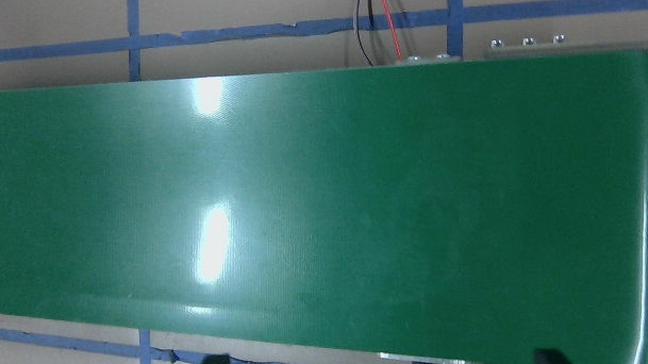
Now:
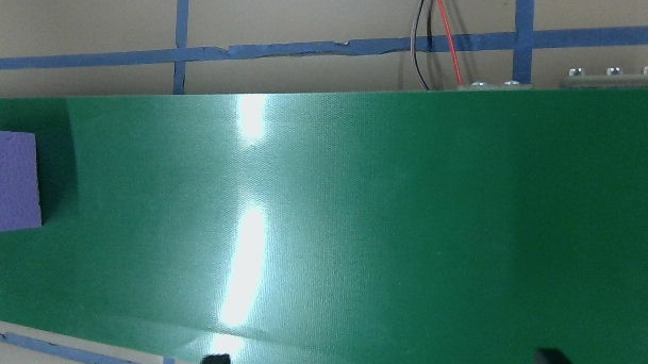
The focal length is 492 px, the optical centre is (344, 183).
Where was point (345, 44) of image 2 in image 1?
[293, 25]
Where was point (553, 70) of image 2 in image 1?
[481, 42]
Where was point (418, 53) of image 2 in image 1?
[361, 32]
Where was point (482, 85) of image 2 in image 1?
[417, 59]
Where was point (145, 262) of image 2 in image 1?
[115, 243]
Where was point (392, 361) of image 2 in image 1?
[351, 313]
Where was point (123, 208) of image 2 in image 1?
[90, 194]
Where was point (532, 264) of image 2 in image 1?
[468, 217]
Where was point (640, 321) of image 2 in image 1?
[559, 259]
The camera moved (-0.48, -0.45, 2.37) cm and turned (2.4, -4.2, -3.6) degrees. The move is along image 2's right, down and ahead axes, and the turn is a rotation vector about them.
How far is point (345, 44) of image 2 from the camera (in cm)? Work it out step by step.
In image 1: (293, 25)
Lens distortion: small
Corrected for the turn = (293, 25) rotated by (-2.4, 4.2, 3.6) degrees = (339, 46)
Parallax in x = 339 - 345 = -6 px, too small to triangulate
Depth by eye: about 31.9 cm
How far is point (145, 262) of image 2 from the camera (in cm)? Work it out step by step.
In image 1: (115, 243)
Lens distortion: small
Corrected for the turn = (115, 243) rotated by (-2.4, 4.2, 3.6) degrees = (153, 249)
Parallax in y = 249 - 262 = -13 px
Pixels from centre = 249 - 183 = 66 px
Depth = (focal length * move down - pixels from centre * move ahead) / parallax = (492 * (-0.45) - 66 * 2.37) / (-13) = (-221.4 - 156.42) / (-13) = -377.82 / (-13) = 29.1 cm
